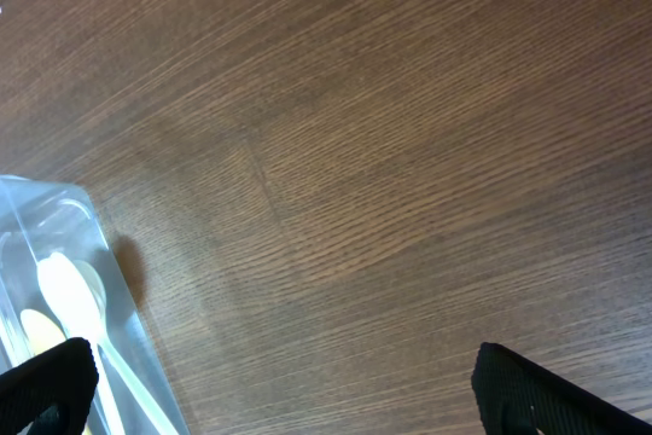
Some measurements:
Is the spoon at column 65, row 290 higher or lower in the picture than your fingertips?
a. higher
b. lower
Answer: a
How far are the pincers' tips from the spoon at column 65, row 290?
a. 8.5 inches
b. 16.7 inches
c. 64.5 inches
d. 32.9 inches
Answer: a
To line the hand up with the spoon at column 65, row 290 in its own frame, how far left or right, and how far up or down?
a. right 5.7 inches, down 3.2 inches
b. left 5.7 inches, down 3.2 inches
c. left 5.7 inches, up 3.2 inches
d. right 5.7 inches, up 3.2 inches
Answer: b
